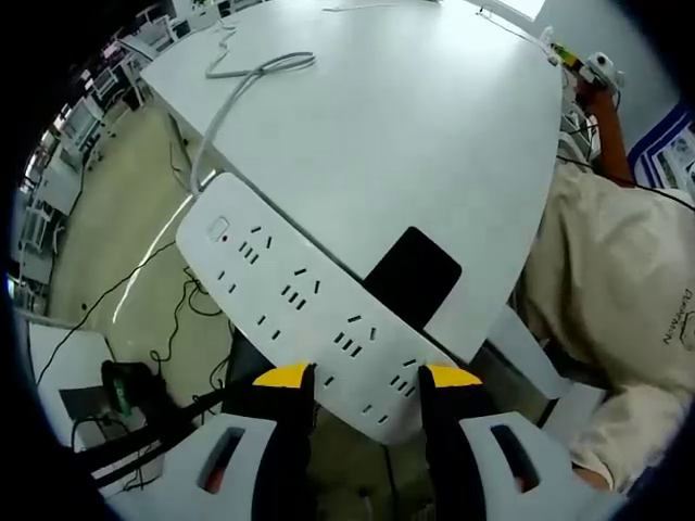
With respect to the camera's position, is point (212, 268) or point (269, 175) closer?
point (212, 268)

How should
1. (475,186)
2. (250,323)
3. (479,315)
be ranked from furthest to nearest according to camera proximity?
1. (475,186)
2. (479,315)
3. (250,323)

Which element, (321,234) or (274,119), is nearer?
(321,234)

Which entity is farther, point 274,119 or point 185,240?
point 274,119

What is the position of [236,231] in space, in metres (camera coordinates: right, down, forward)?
(-0.084, -0.019, 0.134)

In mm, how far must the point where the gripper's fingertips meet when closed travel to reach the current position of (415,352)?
33

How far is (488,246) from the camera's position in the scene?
0.158m

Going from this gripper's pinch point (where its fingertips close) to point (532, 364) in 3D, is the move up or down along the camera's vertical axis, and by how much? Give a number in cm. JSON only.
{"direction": "down", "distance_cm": 9.8}

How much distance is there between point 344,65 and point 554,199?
345mm

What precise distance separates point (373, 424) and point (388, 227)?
0.131 m

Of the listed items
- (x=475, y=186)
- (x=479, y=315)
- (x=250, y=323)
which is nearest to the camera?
(x=250, y=323)

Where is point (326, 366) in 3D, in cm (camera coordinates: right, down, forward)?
(-2.1, 6.1, 12.1)

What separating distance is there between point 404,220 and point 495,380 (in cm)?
24.7

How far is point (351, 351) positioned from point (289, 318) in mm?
40

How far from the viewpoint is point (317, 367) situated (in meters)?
0.121

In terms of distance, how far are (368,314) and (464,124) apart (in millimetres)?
210

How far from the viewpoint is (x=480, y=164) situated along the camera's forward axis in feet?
0.583

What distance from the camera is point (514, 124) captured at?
0.205 m

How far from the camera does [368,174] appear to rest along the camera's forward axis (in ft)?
0.539

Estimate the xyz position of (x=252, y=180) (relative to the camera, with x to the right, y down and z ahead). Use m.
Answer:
(-0.087, -0.063, 0.157)

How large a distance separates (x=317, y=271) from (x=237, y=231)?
6.3 centimetres

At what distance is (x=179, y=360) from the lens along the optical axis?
74.4cm

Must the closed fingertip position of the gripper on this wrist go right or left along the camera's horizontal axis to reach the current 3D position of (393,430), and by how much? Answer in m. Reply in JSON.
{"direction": "right", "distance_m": 0.022}

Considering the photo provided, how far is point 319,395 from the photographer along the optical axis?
11.7 cm

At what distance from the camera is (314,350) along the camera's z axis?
0.402ft

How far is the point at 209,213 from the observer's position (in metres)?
0.136

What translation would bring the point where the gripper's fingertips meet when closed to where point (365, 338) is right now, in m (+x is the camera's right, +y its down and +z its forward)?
(0.004, -0.006, 0.000)
